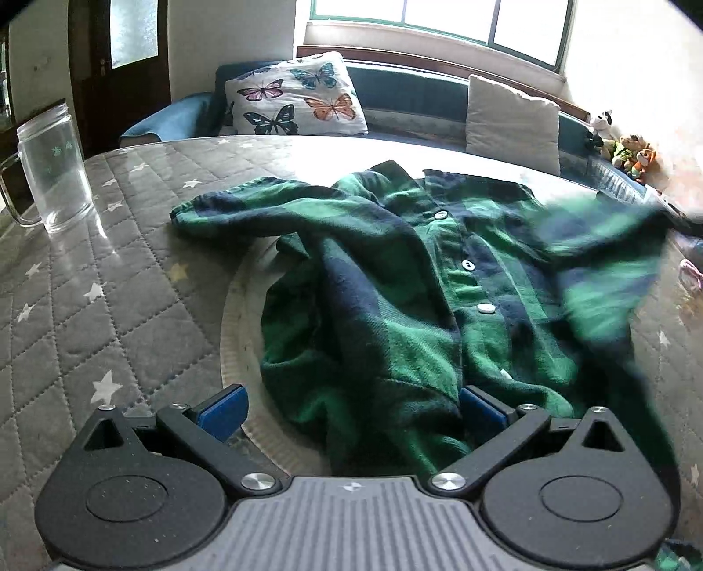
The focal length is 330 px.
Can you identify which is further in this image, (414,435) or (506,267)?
(506,267)

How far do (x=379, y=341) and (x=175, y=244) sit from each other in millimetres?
209

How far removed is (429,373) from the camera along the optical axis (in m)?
0.126

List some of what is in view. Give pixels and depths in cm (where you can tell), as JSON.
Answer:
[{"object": "butterfly pillow", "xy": [295, 101], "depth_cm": 122.3}, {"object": "quilted star-pattern table", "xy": [110, 281], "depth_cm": 21.1}, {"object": "clear glass mug", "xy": [53, 176]}, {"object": "beige cushion", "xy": [512, 119], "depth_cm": 137.8}]

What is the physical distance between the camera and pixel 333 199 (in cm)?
22.2

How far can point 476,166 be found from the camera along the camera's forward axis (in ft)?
1.445

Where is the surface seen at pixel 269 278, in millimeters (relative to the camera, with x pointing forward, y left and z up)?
(227, 59, 22)

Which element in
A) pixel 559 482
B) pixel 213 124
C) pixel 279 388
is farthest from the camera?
pixel 213 124

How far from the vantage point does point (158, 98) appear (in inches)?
59.51

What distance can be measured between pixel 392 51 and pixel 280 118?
128.3cm

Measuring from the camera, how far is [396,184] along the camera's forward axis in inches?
13.20

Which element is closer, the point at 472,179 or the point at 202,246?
the point at 202,246

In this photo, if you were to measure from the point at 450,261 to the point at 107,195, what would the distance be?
409 mm

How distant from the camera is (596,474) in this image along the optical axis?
0.052 metres

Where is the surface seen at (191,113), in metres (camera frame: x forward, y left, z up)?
(1.180, 0.746, 0.904)

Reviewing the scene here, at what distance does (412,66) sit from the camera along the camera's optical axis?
162.8cm

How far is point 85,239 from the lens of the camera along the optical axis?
24.7 centimetres

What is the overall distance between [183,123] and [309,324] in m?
1.444
